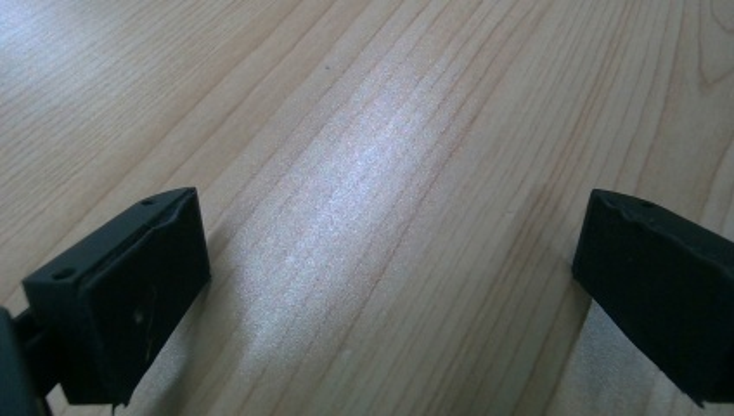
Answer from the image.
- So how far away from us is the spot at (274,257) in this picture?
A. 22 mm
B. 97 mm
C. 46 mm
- B
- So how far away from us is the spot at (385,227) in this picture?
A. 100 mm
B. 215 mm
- A
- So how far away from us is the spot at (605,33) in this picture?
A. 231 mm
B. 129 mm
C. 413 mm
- B
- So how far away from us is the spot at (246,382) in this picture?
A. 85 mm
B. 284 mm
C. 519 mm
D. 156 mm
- A
